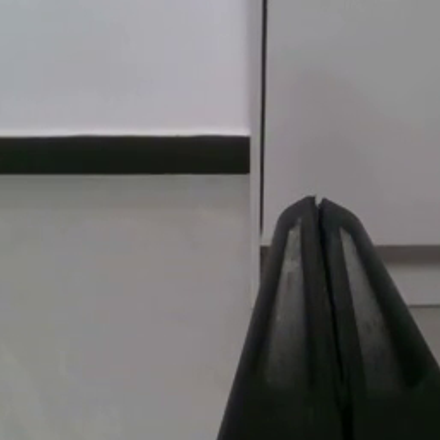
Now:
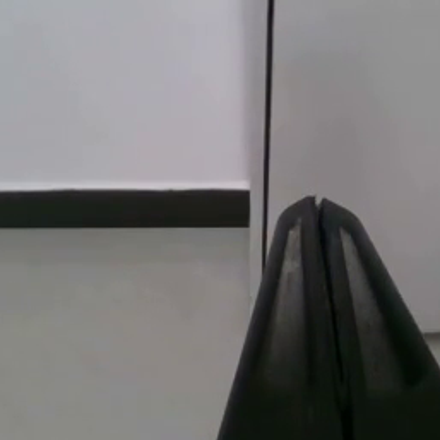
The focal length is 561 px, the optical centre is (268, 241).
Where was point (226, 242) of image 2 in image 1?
[229, 188]
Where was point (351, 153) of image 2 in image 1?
[335, 57]
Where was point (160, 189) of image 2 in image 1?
[168, 134]
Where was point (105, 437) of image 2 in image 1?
[121, 347]
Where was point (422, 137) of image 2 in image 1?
[393, 43]
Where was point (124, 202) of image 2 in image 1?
[135, 147]
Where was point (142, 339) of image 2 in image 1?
[153, 267]
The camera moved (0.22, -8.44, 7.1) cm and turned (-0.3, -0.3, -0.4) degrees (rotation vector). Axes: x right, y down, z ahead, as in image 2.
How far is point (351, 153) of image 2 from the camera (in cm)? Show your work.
Same point in image 1: (335, 57)
Lens distortion: small
Without the rotation = (335, 57) rotated by (0.3, 0.3, 0.4) degrees = (339, 54)
Parallax in y = 54 − 153 = -99 px
Pixels from centre = 54 − 241 = -187 px
Depth = (focal length × move down − pixels from centre × move ahead) ÷ parallax = (561 × (-8.44) − (-187) × 7.1) ÷ (-99) = (-4734.84 − (-1327.7)) ÷ (-99) = -3407.14 ÷ (-99) = 34.4 cm
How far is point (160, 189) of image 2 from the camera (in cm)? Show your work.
Same point in image 1: (168, 134)
Lens distortion: small
Without the rotation = (168, 134) rotated by (0.3, 0.3, 0.4) degrees = (172, 130)
Parallax in y = 130 − 189 = -59 px
Pixels from centre = 130 − 241 = -111 px
Depth = (focal length × move down − pixels from centre × move ahead) ÷ parallax = (561 × (-8.44) − (-111) × 7.1) ÷ (-59) = (-4734.84 − (-788.1)) ÷ (-59) = -3946.74 ÷ (-59) = 66.9 cm
